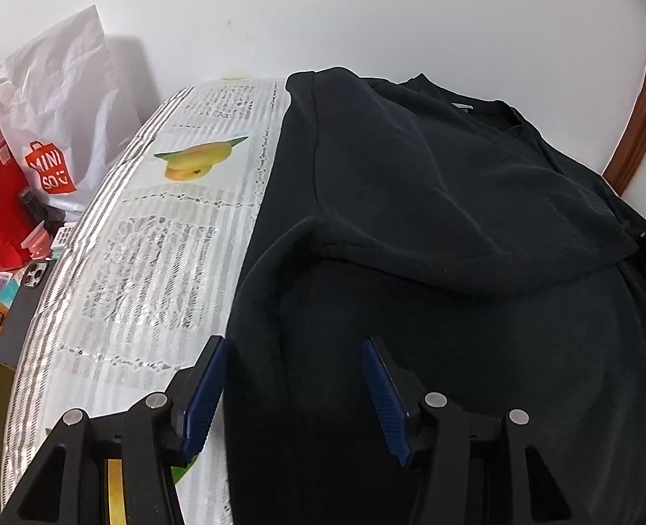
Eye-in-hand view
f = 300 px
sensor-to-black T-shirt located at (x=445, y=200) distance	19 centimetres.
